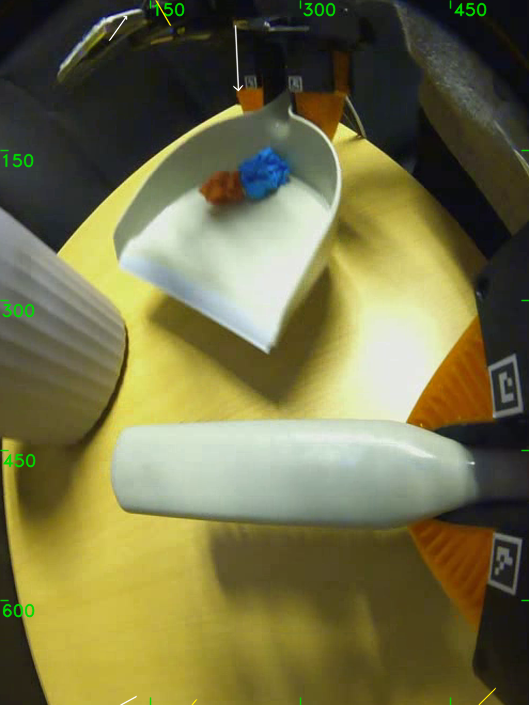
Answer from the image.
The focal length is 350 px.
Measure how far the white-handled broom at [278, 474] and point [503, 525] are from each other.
Approximately 77 mm.
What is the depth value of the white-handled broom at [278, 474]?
Approximately 97 mm.
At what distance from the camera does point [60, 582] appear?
Approximately 197 mm.
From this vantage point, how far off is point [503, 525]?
Approximately 59 mm.
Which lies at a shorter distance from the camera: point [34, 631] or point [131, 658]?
Point [131, 658].
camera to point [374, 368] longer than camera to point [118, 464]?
Yep.
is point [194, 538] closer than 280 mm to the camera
Yep.
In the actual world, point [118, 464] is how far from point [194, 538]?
Approximately 105 mm.
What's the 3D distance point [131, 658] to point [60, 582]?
Approximately 110 mm.
